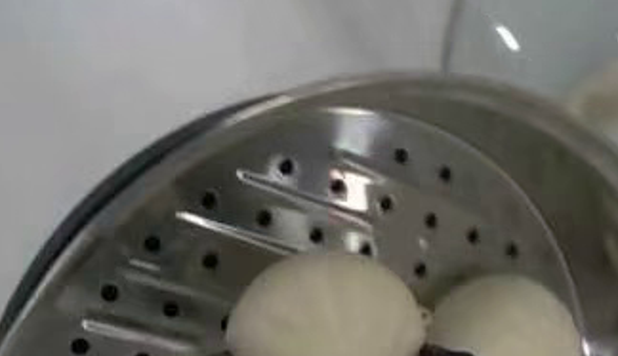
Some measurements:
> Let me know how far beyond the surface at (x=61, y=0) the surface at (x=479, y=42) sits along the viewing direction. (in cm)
9.3
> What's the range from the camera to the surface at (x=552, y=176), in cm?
27.8
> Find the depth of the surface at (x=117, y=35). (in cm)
38.3
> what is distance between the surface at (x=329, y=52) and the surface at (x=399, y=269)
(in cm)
19.4
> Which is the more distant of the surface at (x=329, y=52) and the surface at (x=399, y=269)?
surface at (x=329, y=52)
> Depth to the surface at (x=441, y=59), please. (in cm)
45.6
